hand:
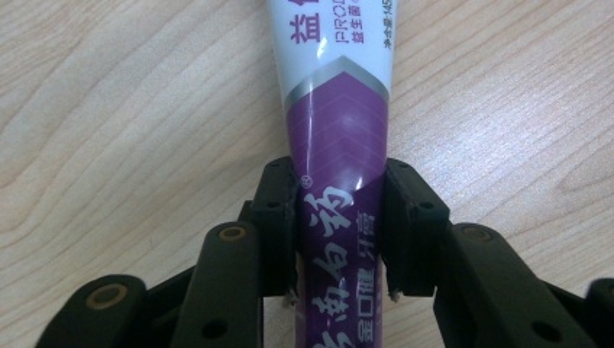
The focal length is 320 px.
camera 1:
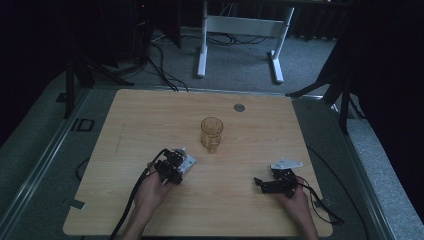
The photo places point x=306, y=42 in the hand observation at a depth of 8 cm.
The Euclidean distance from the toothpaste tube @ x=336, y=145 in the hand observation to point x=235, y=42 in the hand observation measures 6 cm.
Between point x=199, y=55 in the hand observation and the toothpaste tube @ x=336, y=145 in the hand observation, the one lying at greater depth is point x=199, y=55 in the hand observation.
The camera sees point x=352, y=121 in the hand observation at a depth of 8 cm.
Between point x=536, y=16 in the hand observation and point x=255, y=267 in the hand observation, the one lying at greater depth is point x=536, y=16 in the hand observation.
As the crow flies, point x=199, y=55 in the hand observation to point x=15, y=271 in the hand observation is 11 cm.
